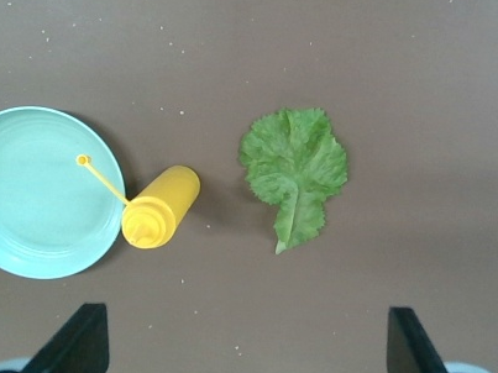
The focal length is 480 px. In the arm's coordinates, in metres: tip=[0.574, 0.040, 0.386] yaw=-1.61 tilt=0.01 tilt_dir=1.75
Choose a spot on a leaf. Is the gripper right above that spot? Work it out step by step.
Leaf: at (293, 157)
Where the gripper would land: (275, 157)
Error right in the picture ≈ 0.020 m
Error up in the picture ≈ 0.000 m
Picture right, in the arm's axes = (cos(yaw), sin(yaw)) = (cos(-1.61), sin(-1.61)) = (-0.039, -0.999)
Picture up, in the arm's axes = (-sin(yaw), cos(yaw)) = (0.999, -0.039)
Move = error right × picture right + error up × picture up = 0.020 × (-0.039, -0.999) + 0.000 × (0.999, -0.039) = (-0.001, -0.020) m
New position = tip + move = (0.574, 0.040) + (-0.001, -0.020) = (0.573, 0.020) m
Distance to move = √((-0.001)² + (-0.020)²) = 0.02002 m
Lined up (within 0.02 m)? 0.02002 ≥ 0.02, so no
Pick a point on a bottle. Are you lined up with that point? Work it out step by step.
Bottle: at (152, 216)
Where the gripper would land: (275, 157)
Error right in the picture ≈ -0.101 m
Error up in the picture ≈ -0.029 m
Picture right, in the arm's axes = (cos(yaw), sin(yaw)) = (cos(-1.61), sin(-1.61)) = (-0.039, -0.999)
Picture up, in the arm's axes = (-sin(yaw), cos(yaw)) = (0.999, -0.039)
Move = error right × picture right + error up × picture up = -0.101 × (-0.039, -0.999) + (-0.029) × (0.999, -0.039) = (-0.025, 0.102) m
New position = tip + move = (0.574, 0.040) + (-0.025, 0.102) = (0.549, 0.142) m
Distance to move = √((-0.025)² + 0.102²) = 0.105 m
Lined up (within 0.02 m)? 0.105 ≥ 0.02, so no
